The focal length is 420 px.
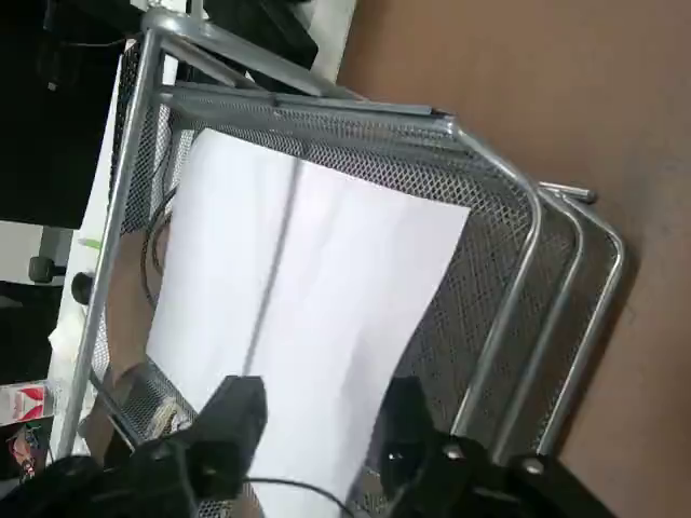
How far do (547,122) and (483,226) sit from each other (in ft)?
0.602

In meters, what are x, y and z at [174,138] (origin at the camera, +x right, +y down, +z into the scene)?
(-0.268, -0.192, 0.638)

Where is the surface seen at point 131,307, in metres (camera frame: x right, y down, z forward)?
(-0.338, 0.068, 0.644)

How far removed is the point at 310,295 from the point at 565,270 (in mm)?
144

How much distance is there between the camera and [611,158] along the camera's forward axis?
30.0 centimetres

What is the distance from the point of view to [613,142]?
299 mm

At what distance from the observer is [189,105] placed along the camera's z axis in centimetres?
31.9

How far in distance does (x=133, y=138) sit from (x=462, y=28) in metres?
0.319

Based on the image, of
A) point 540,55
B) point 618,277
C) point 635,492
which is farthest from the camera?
point 540,55

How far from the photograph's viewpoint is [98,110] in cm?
55.0

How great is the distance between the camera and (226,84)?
0.847 feet

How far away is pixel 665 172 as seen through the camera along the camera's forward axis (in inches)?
11.03

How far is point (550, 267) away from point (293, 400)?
0.167 metres

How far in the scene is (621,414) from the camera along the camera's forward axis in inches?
11.28

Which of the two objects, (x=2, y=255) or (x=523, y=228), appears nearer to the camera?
(x=523, y=228)

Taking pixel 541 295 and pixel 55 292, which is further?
pixel 55 292

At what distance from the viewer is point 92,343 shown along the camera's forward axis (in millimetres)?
208

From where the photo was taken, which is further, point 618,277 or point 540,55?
point 540,55

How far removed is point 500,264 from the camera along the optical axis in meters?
0.197

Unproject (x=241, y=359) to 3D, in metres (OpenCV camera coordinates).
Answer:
(-0.076, 0.068, 0.293)

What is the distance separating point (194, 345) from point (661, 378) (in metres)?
0.336

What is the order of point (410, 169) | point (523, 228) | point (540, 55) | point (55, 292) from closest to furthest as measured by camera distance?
point (523, 228)
point (410, 169)
point (540, 55)
point (55, 292)

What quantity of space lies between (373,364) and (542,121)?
0.247 metres
